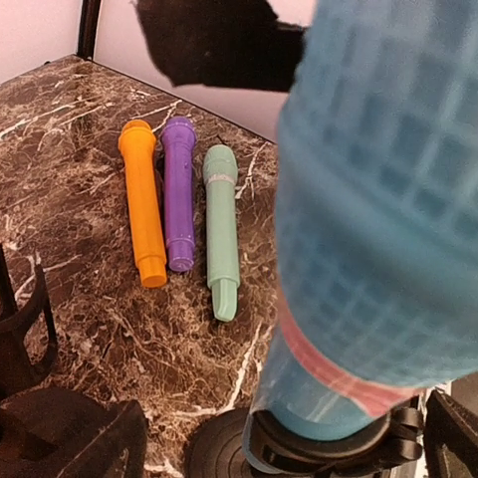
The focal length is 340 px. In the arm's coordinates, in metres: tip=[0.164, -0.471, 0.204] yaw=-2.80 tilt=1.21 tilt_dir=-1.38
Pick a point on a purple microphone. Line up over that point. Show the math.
Purple microphone: at (178, 133)
Spot straight below the gripper: (196, 467)
Offset right in the picture: about -0.087 m
Offset up in the picture: about 0.362 m
Picture right, in the arm's axes = (cos(yaw), sin(yaw)) = (cos(-2.80), sin(-2.80)) = (-0.942, -0.335)
Picture up, in the arm's axes = (-sin(yaw), cos(yaw)) = (0.335, -0.942)
Move = offset right * picture right + offset up * picture up = -0.087 * (-0.942, -0.335) + 0.362 * (0.335, -0.942) = (0.203, -0.312) m
Target = tip + move = (0.164, -0.471) + (0.203, -0.312) = (0.367, -0.783) m
Distance to move = sqrt(0.203^2 + (-0.312)^2) = 0.372 m
Already lined up (within 0.02 m)? 0.372 >= 0.02, so no
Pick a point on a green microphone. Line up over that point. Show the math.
Green microphone: at (220, 164)
Spot straight below the gripper: (196, 467)
Offset right in the picture: about -0.023 m, after correcting for the viewing angle (in raw pixels, the point is right of the landing spot)
Offset up in the picture: about 0.323 m
Picture right, in the arm's axes = (cos(yaw), sin(yaw)) = (cos(-2.80), sin(-2.80)) = (-0.942, -0.335)
Picture up, in the arm's axes = (-sin(yaw), cos(yaw)) = (0.335, -0.942)
Move = offset right * picture right + offset up * picture up = -0.023 * (-0.942, -0.335) + 0.323 * (0.335, -0.942) = (0.130, -0.297) m
Target = tip + move = (0.164, -0.471) + (0.130, -0.297) = (0.294, -0.768) m
Distance to move = sqrt(0.130^2 + (-0.297)^2) = 0.324 m
Already lined up (within 0.02 m)? 0.324 >= 0.02, so no
